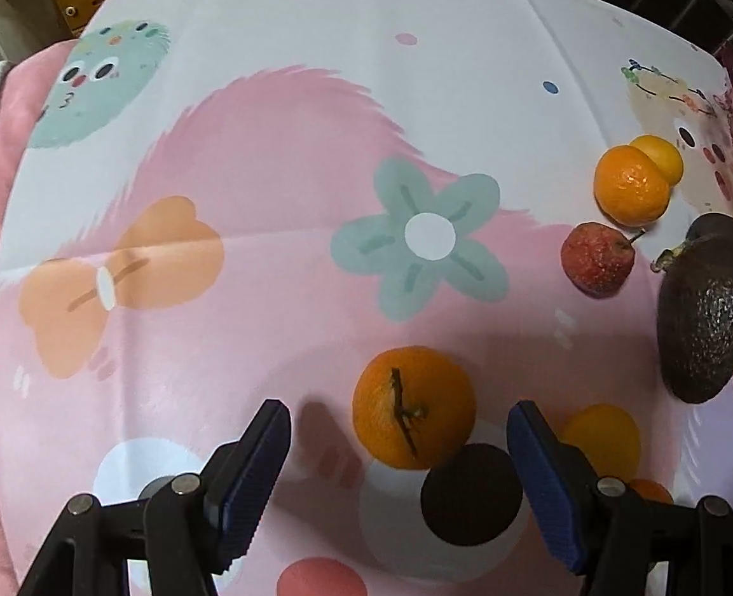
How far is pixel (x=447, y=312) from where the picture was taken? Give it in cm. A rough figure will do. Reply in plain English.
15cm from the camera.
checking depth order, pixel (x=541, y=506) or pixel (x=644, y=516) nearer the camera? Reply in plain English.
The closer one is pixel (x=644, y=516).
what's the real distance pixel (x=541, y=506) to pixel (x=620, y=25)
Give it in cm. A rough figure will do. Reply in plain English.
Straight line: 39cm.
